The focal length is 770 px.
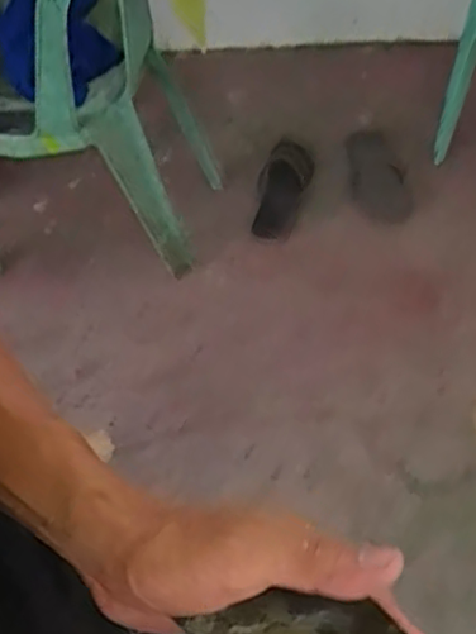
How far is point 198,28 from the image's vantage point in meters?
1.437

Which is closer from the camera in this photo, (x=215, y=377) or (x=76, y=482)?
(x=76, y=482)

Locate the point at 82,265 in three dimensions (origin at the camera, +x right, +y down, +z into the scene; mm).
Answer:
(-361, -112, 1933)

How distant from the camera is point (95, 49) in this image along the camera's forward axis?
1.626m

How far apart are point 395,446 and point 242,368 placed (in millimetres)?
383

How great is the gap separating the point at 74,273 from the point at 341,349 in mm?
704

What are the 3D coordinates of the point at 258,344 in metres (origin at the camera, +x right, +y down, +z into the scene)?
(0.049, 0.065, 1.676)

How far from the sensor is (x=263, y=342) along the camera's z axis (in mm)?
1680

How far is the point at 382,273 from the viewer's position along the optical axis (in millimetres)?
1643

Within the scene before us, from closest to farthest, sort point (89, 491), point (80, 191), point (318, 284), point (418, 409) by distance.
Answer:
point (89, 491)
point (418, 409)
point (318, 284)
point (80, 191)

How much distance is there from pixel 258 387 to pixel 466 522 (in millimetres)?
538

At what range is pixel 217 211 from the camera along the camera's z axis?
2.040 m

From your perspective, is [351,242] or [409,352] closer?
[409,352]

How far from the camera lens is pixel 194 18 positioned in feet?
4.638

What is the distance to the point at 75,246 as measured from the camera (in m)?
1.945

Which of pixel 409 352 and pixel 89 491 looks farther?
pixel 409 352

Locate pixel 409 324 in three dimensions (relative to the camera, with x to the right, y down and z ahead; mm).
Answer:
(357, 18, 1570)

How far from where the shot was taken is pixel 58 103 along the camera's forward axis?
1405 mm

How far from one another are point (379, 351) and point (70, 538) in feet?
4.203

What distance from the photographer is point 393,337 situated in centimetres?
157.6

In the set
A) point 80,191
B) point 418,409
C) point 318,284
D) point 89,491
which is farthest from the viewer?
point 80,191

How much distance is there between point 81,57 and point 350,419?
84.5 centimetres

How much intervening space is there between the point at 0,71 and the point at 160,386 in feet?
2.256
